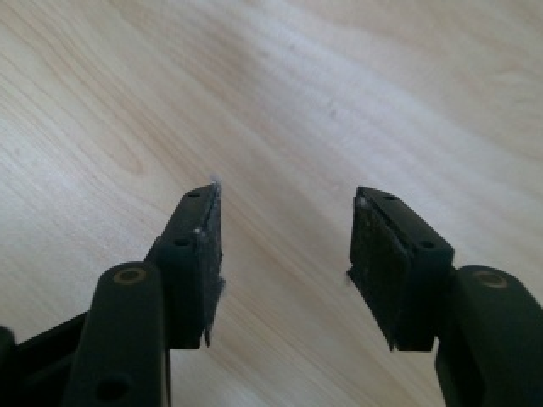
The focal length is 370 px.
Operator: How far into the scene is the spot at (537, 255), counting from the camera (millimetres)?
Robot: around 186 mm
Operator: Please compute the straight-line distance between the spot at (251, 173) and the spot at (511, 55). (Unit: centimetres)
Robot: around 14.1 cm
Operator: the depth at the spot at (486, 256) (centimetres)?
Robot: around 18.3 cm
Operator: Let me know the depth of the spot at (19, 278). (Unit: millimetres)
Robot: around 156 mm
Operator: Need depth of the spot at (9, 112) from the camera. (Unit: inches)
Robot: around 6.1 in
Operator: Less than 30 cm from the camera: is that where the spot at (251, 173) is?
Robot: yes
